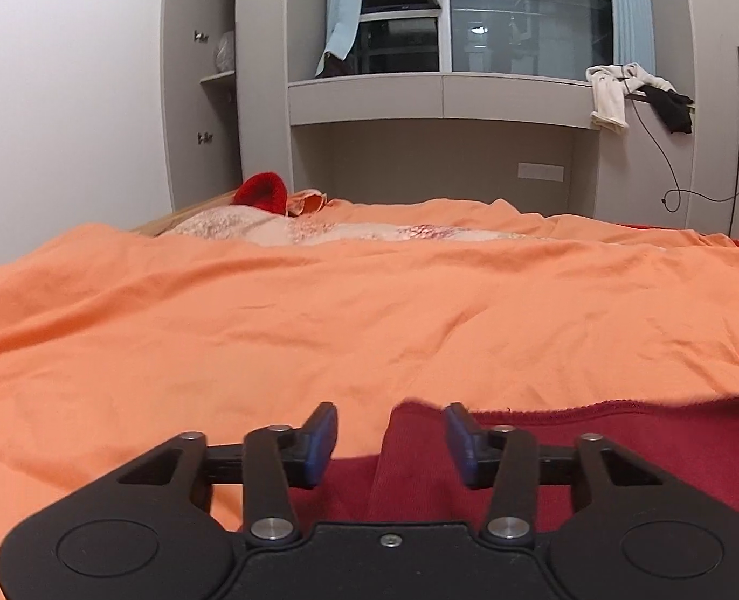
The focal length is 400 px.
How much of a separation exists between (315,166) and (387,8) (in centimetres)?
113.0

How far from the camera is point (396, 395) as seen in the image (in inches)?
10.95

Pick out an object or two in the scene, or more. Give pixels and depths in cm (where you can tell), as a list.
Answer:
- orange sheet [333, 321]: 37.6 cm
- window [527, 14]
- dark red garment [688, 442]: 18.0 cm

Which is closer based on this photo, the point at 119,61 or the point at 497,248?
the point at 497,248

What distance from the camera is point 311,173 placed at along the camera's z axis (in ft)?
6.52

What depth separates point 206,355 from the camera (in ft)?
1.06

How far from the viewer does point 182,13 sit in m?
1.49

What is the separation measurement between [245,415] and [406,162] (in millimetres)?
2110

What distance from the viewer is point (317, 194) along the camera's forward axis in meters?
1.21

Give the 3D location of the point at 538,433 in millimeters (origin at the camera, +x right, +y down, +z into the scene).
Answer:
(96, 76, 207)

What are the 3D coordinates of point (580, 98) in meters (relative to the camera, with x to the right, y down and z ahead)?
(0.836, -0.832, 1.336)

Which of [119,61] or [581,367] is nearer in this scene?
[581,367]

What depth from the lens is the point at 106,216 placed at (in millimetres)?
1416

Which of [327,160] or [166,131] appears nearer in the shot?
[166,131]

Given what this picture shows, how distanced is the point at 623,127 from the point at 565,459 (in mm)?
1651

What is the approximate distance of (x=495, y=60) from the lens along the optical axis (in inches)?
80.50

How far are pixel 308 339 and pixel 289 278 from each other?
11.4 cm

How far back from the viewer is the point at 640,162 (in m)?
1.33
